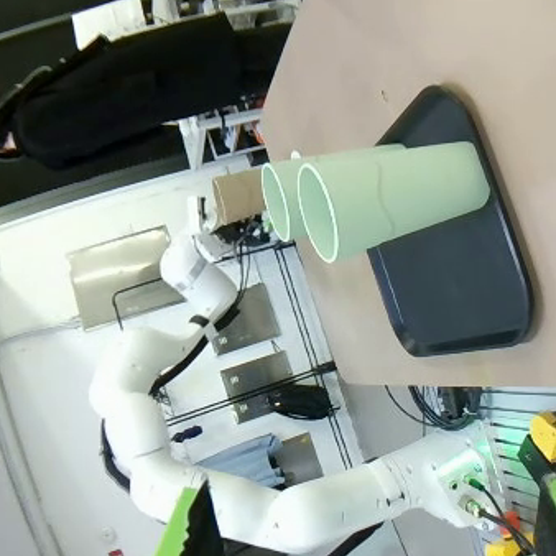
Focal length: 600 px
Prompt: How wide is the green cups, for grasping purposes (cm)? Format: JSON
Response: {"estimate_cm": 7.2}

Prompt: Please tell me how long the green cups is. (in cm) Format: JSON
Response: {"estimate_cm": 17.0}

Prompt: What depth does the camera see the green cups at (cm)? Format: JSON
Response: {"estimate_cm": 48.6}

